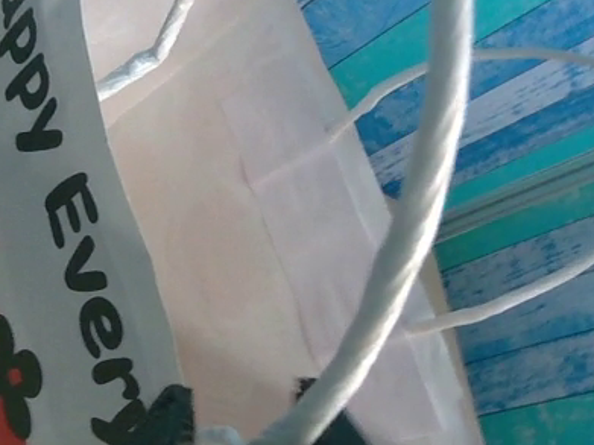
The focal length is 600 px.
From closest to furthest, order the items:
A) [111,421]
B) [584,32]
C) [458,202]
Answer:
[111,421]
[584,32]
[458,202]

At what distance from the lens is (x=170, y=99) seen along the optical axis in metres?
0.269

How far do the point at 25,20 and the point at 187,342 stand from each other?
17.6cm

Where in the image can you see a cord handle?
[427,145]

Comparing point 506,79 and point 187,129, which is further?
point 506,79

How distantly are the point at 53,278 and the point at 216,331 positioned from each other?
15.2cm

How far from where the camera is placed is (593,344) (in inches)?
34.72

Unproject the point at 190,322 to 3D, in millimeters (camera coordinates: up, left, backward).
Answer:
(-47, 50, -276)

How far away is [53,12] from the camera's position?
0.131 meters

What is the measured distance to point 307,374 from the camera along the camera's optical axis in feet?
0.794

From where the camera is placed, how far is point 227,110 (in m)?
0.253

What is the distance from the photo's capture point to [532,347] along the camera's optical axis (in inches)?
36.63

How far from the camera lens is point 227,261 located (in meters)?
0.261

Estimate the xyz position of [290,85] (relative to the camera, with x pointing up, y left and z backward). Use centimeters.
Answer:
(5.4, 0.3, -23.4)

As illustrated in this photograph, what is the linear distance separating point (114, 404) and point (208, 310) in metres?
0.189

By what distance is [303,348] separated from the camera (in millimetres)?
243
